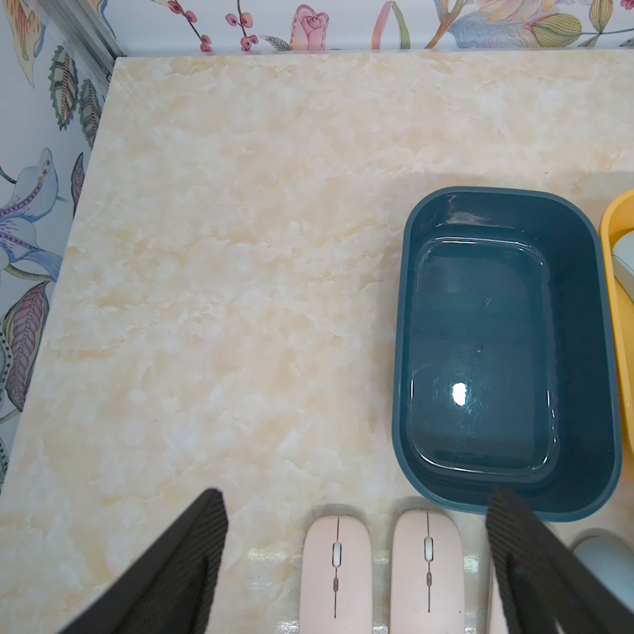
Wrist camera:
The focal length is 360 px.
[request] Sideways adjustment for the dark blue bin at (506, 371)? Give it in cm.
[reply] 13.7 cm to the right.
